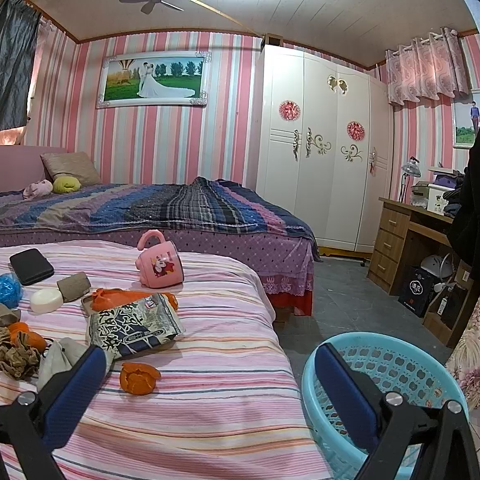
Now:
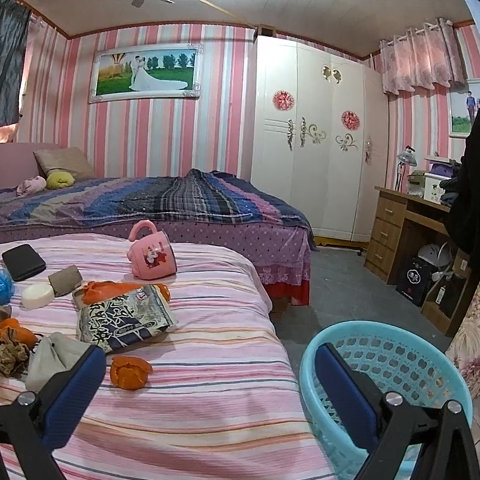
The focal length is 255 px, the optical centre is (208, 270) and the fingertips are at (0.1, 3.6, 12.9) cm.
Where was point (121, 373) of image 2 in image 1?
[131, 379]
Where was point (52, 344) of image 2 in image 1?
[62, 349]
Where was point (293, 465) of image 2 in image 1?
[294, 468]
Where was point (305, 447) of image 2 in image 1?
[306, 452]
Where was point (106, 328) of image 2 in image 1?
[116, 335]
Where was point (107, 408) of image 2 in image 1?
[116, 412]
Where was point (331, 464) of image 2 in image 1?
[330, 469]
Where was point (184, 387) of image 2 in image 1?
[191, 393]
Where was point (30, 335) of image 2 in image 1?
[40, 340]
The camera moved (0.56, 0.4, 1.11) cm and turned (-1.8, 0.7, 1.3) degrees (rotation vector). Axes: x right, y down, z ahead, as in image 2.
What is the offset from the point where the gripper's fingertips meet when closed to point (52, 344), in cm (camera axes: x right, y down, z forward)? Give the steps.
Match in image 1: (62, 349)
Lens distortion: too large to triangulate
Depth ≈ 23.7 cm
Right of the camera ≈ -17.4 cm
Down from the camera ≈ 8.2 cm
From the fingertips = (right, down, depth) − fingertips = (-17.4, 8.2, 23.7) − (0.1, 3.6, 12.9) = (-17.5, 4.6, 10.8) cm
Between the fingers? no
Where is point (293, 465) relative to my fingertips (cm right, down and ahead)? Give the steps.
Match in image 1: (294, 468)
Lens distortion: too large to triangulate
Depth ≈ 14.9 cm
Right of the camera ≈ 6.7 cm
Down from the camera ≈ 15.4 cm
From the fingertips = (right, down, depth) − fingertips = (6.7, 15.4, 14.9) − (0.1, 3.6, 12.9) = (6.6, 11.8, 2.0) cm
Between the fingers? no
